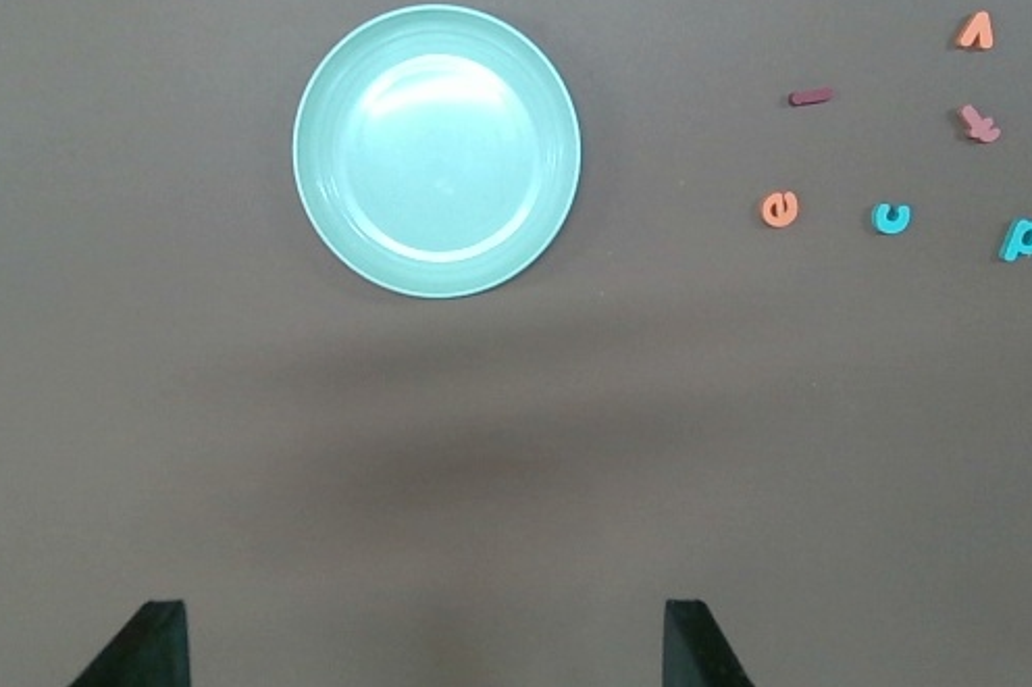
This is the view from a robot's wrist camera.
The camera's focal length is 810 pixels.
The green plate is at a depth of 569 mm.
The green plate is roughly 196 mm across.
